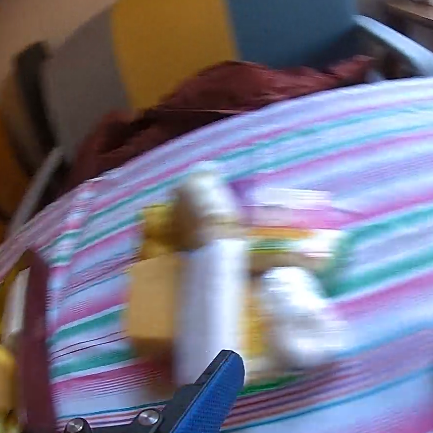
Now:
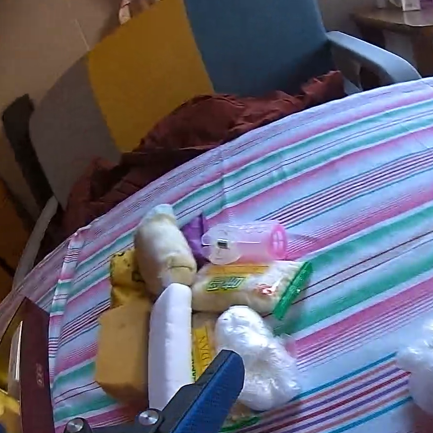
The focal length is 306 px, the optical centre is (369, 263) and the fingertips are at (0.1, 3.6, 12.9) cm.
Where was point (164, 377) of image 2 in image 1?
[205, 330]
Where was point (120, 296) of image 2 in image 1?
[155, 248]
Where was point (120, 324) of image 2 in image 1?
[153, 276]
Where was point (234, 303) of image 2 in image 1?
[278, 264]
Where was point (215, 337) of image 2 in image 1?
[258, 295]
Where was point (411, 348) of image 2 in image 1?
out of view
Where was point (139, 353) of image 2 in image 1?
[174, 306]
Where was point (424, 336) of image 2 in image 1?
out of view
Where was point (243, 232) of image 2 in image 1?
[290, 198]
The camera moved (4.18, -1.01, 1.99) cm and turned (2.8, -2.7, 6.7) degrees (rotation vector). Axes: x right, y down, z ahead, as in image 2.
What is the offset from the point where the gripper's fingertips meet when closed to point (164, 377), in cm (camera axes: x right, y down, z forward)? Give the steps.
Same point in image 1: (205, 330)
Lens distortion: too large to triangulate
Depth by eye ≈ 14.4 cm
Right of the camera ≈ -12.4 cm
Down from the camera ≈ 6.8 cm
Offset = (right, down, depth) - fingertips = (-12.4, 6.8, 14.4) - (0.1, 3.6, 12.9) = (-12.5, 3.2, 1.5) cm
Is that point where the fingertips would close? no
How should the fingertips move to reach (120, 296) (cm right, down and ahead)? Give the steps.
Same point in image 1: (155, 248)
Lens distortion: too large to triangulate
Depth by eye ≈ 20.0 cm
Right of the camera ≈ -21.8 cm
Down from the camera ≈ 2.9 cm
Offset = (right, down, depth) - fingertips = (-21.8, 2.9, 20.0) - (0.1, 3.6, 12.9) = (-21.9, -0.7, 7.1) cm
Is that point where the fingertips would close? no
